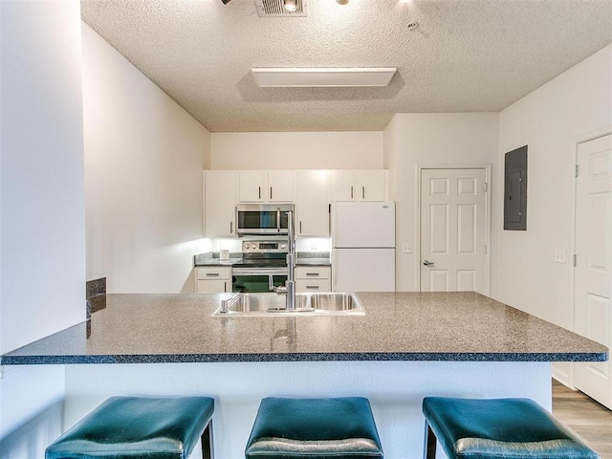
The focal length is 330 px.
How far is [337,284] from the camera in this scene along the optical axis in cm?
357

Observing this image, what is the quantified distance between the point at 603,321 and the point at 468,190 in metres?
1.76

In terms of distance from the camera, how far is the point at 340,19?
196 cm

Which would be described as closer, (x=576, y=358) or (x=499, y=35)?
(x=576, y=358)

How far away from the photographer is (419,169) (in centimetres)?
366

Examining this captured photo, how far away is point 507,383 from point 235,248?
143 inches

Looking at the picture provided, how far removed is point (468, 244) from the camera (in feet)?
12.1

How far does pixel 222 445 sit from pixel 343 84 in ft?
8.54

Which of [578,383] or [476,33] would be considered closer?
[476,33]

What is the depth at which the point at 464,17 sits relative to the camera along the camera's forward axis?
1.95 metres

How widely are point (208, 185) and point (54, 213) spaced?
2989 millimetres

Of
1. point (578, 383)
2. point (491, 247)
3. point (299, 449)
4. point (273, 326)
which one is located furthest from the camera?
point (491, 247)

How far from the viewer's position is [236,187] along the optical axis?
4.16m

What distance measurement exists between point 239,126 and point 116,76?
6.50ft

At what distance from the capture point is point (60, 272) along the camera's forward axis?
1.25 metres

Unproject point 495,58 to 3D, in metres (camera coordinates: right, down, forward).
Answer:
(1.41, -1.27, 2.44)

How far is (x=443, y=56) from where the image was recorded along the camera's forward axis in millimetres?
2398

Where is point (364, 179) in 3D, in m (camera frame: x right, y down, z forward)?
(0.74, -0.63, 4.10)

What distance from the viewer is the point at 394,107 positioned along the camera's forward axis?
348 centimetres

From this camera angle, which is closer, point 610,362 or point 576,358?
point 576,358

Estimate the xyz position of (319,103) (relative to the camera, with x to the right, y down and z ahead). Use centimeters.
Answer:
(14, -129, 336)

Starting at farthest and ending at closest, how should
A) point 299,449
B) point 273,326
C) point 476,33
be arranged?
point 476,33 > point 273,326 > point 299,449

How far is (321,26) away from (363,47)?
379mm
